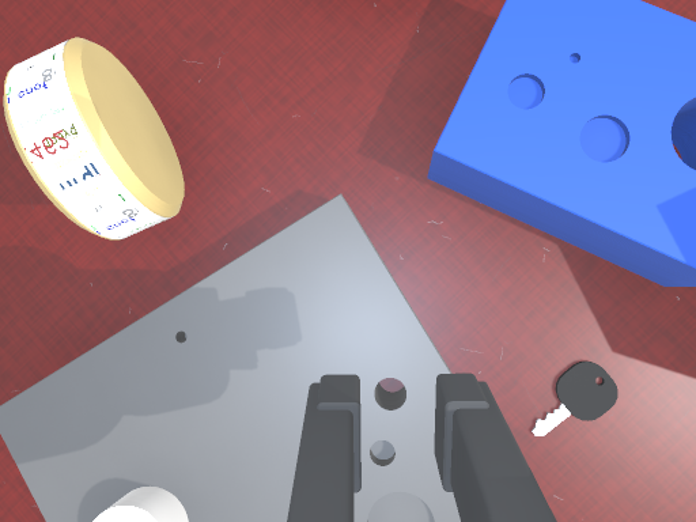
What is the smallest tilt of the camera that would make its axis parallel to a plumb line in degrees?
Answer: 6 deg
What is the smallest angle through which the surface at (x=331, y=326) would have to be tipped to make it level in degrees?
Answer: 0 deg
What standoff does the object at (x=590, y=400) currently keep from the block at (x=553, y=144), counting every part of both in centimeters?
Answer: 5 centimeters
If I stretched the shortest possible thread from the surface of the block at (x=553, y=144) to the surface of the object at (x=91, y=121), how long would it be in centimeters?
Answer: 12 centimeters
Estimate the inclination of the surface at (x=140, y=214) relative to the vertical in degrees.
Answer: 14 deg
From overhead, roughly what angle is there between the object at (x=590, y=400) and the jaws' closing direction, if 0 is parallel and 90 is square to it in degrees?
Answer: 39 deg
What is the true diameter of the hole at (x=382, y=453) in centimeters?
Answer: 1 centimeter
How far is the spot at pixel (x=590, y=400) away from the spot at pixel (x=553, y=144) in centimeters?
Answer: 13 centimeters
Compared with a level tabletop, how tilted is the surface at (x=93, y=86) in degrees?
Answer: 89 deg
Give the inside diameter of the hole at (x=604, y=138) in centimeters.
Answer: 2 centimeters
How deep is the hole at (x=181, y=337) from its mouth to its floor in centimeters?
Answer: 1 centimeter
